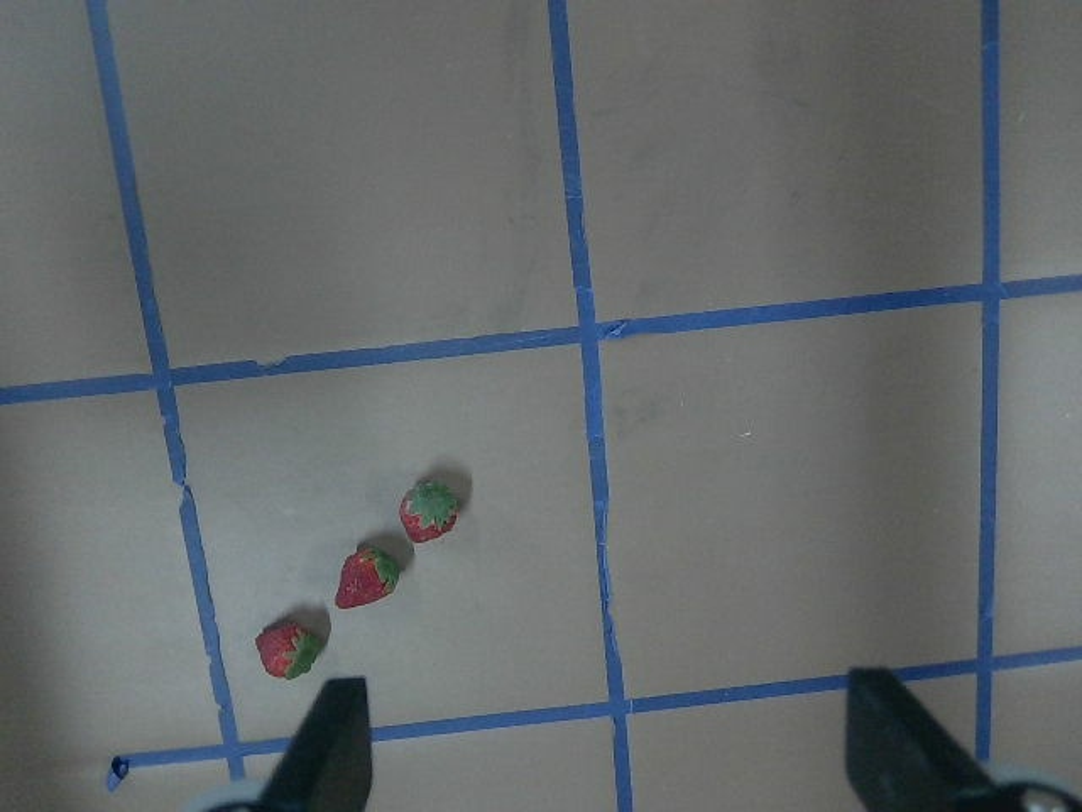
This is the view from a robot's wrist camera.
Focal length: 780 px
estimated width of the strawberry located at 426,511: 3.1 cm
